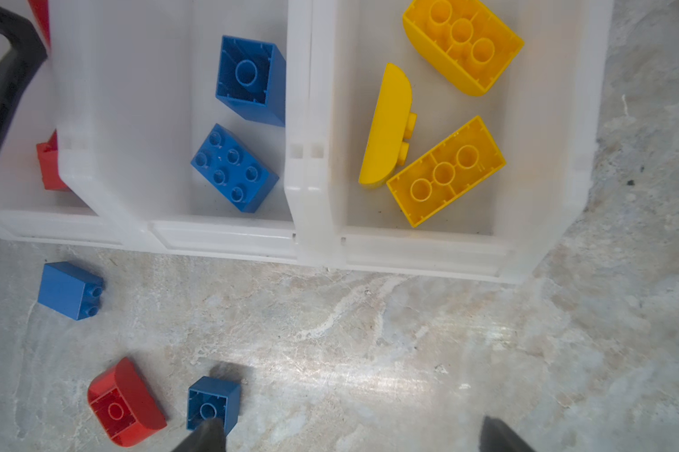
> If the arm jogs its gripper a bit to the left in the camera image, does that move it away from or toward the studded blue brick at <69, 293>?
Toward.
> Suppose the image is a map with north at the bottom. Is the blue square lego at <227, 164> north of the studded blue brick at <69, 293>?
No.
> Sweeping a ruler's edge top-to-bottom across the picture, which object does it meet first, the blue square lego at <227, 164> or the studded blue brick at <69, 293>?
The blue square lego.
> Suppose the studded blue brick at <69, 293> is centered in the frame; which way should the camera turn to center the blue square lego at <227, 164> instead, right or left?
Right.
